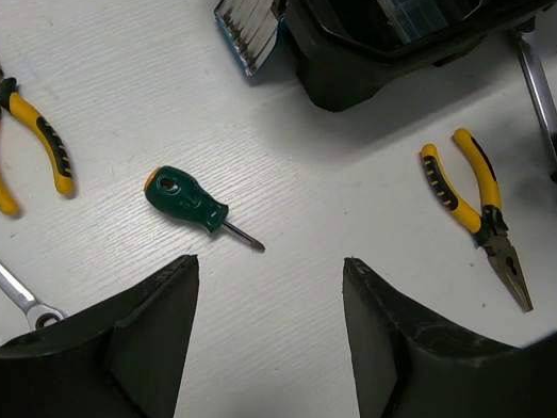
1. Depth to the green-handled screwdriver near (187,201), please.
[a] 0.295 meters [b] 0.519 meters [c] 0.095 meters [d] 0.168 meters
[a]
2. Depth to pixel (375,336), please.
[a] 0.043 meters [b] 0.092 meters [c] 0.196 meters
[b]
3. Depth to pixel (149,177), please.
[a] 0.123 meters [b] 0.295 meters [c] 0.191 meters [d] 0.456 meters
[b]
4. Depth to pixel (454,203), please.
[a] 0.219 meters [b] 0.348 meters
[b]
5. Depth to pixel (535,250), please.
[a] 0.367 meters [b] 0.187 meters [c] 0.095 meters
[a]
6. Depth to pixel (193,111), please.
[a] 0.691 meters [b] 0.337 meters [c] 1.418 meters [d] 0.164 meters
[b]
